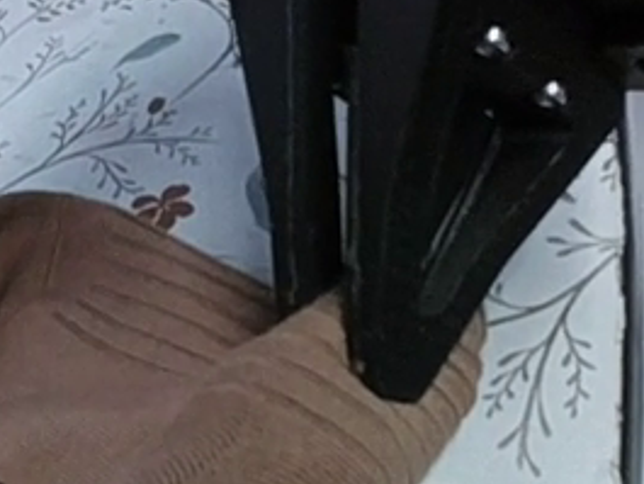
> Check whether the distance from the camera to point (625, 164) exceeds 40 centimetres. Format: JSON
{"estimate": false}
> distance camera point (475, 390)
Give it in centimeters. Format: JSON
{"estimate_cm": 16}
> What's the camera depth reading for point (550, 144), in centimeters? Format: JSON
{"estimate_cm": 15}
